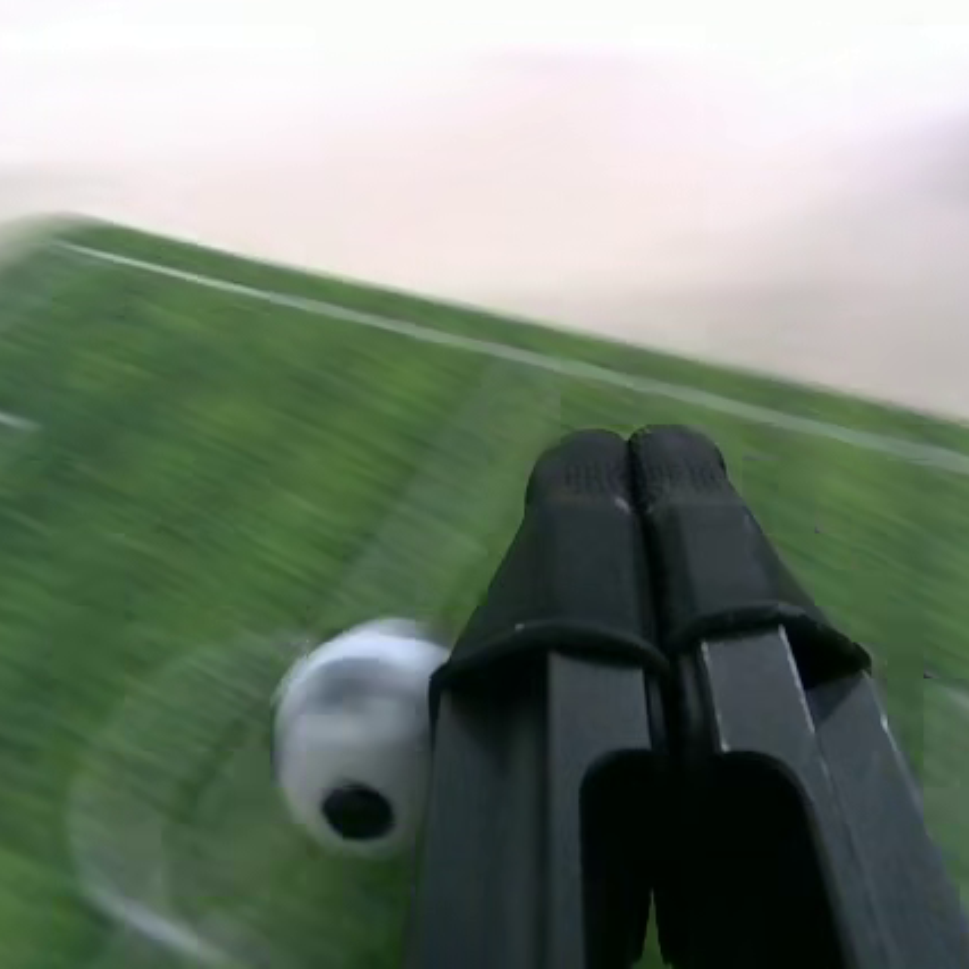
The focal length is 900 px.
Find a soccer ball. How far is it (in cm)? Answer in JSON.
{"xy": [350, 706], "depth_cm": 8.5}
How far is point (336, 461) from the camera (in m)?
0.146
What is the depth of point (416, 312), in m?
0.184
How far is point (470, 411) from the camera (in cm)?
16.1
